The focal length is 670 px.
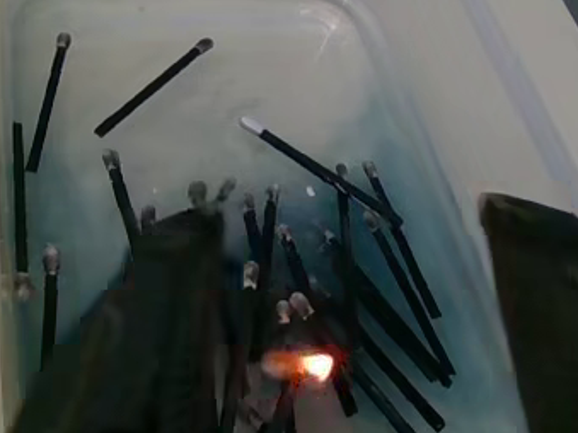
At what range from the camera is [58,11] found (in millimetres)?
210

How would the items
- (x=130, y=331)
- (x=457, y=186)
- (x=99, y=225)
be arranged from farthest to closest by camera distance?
(x=457, y=186) → (x=99, y=225) → (x=130, y=331)

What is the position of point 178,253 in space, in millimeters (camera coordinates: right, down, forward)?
(-13, 4, 79)

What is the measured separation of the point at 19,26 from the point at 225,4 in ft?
0.233

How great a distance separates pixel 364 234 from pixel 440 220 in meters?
0.029

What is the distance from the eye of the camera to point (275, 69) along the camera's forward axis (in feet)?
0.753

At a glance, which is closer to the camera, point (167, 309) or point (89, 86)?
point (167, 309)

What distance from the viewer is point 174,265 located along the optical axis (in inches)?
3.06

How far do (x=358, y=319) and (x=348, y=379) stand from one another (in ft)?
0.057

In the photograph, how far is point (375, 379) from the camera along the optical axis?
0.620 feet

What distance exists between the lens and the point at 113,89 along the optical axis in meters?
0.202

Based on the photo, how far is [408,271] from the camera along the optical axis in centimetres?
20.8

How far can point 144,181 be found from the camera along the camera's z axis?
192 mm

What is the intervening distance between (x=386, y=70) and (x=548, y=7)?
0.123 m

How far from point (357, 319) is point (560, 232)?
0.382 ft

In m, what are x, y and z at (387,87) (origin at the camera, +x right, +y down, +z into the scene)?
(0.036, -0.047, 0.241)

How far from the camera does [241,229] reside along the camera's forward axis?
19.6 cm

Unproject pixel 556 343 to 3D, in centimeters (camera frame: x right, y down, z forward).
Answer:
(3.0, 1.4, 7.6)

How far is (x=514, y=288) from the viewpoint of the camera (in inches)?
3.50

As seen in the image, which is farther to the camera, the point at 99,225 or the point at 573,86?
the point at 573,86

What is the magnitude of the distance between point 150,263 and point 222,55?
0.517 feet

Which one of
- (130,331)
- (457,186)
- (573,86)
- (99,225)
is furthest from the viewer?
(573,86)

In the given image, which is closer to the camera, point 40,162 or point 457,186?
point 40,162
